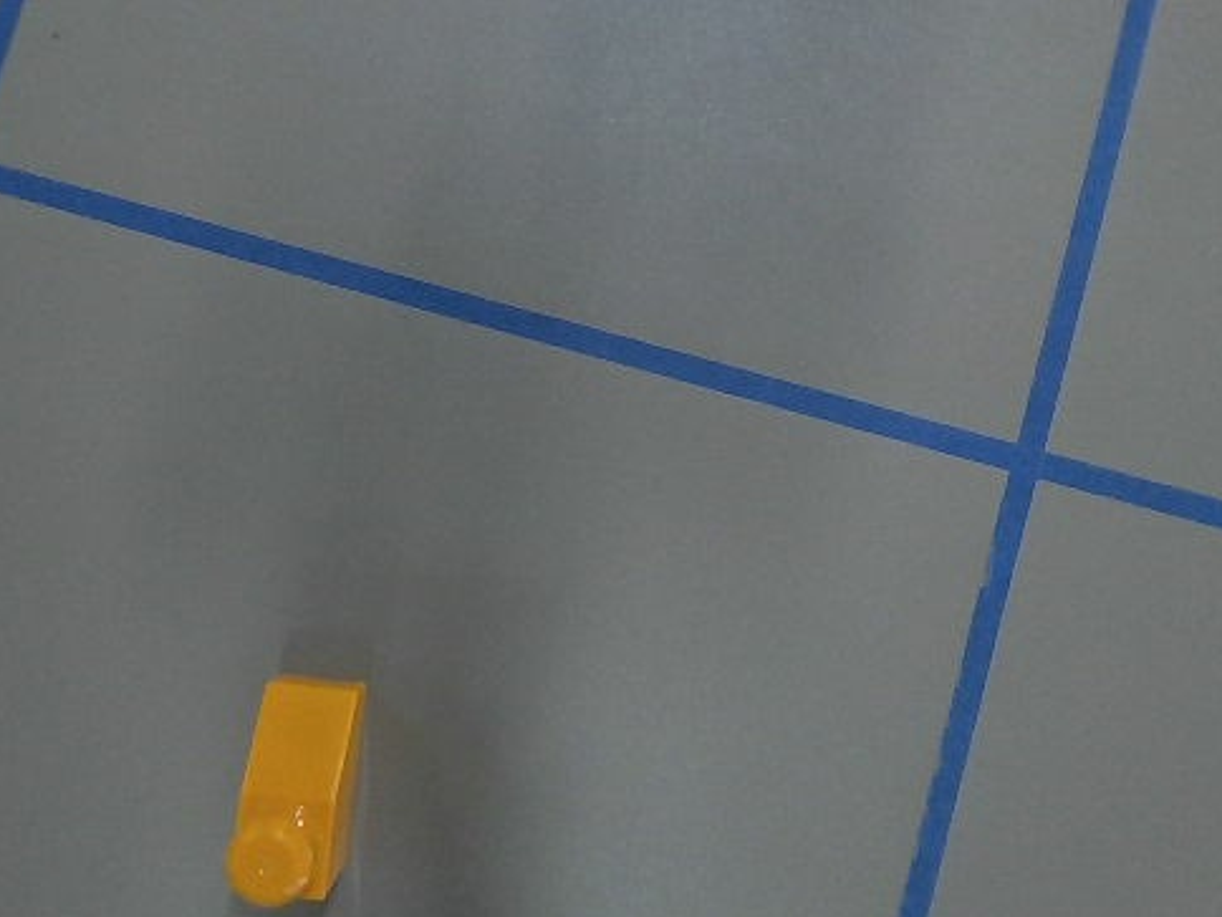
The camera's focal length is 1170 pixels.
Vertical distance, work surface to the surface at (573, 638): 0 cm
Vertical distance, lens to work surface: 42 cm
